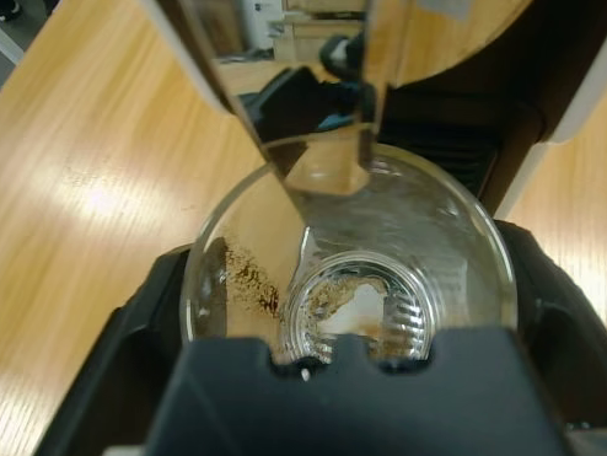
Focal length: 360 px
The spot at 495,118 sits 8.4cm from the camera.
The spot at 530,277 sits 7.6cm from the camera.
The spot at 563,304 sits 6.9cm from the camera.
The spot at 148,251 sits 24.5cm from the camera.
